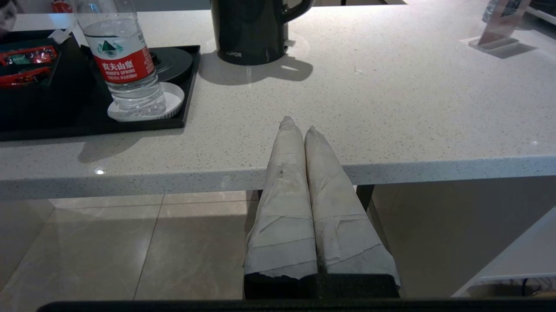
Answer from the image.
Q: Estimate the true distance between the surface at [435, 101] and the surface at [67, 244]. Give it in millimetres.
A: Approximately 1492 mm
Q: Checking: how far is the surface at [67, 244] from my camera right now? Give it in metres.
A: Approximately 1.210 m
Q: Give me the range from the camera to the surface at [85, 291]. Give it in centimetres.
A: Approximately 107.8 cm
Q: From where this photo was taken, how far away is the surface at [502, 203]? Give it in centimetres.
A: Approximately 52.2 cm
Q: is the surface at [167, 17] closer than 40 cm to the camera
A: Nope
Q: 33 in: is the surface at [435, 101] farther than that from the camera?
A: Nope
